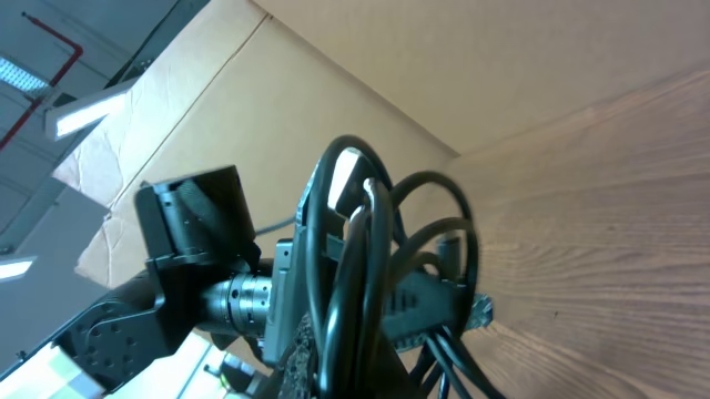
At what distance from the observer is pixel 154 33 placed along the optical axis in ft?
10.267

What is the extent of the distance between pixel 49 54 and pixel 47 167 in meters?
0.916

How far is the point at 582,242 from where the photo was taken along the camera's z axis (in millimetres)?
437

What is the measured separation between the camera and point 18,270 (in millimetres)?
2952

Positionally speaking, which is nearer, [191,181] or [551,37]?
[191,181]

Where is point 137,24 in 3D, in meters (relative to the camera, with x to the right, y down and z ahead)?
(-1.865, -1.501, 3.096)

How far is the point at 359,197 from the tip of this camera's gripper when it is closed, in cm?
15.5

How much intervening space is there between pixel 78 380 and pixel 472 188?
2.393 feet

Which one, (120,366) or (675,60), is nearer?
(120,366)

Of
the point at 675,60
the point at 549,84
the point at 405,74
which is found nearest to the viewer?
the point at 675,60

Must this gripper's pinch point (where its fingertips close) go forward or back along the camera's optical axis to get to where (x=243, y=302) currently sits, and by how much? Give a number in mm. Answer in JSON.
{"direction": "forward", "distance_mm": 143}

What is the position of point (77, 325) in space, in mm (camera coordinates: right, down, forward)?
(-189, 88, 245)

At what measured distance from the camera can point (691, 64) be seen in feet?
1.415

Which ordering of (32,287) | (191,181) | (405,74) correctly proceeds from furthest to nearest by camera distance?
1. (32,287)
2. (405,74)
3. (191,181)

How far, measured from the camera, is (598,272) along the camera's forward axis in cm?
39.2

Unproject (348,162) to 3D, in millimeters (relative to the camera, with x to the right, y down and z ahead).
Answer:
(-2, -23, 238)

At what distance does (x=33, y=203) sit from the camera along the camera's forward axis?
299.5cm

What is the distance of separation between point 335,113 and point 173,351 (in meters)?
0.841

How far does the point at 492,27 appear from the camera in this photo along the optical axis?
546mm

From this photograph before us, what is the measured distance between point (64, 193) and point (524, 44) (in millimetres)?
3761

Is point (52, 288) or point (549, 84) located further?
point (52, 288)

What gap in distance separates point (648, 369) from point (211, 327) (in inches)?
13.95

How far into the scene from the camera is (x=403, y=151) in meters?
1.053

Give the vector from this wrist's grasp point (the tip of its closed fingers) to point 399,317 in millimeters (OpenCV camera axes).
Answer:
(21, 17, 62)

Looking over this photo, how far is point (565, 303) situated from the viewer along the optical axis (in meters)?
0.409

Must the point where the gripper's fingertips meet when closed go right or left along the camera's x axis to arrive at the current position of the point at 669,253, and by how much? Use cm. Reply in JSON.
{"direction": "right", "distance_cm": 30.0}

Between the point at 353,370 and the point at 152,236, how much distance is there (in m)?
0.233
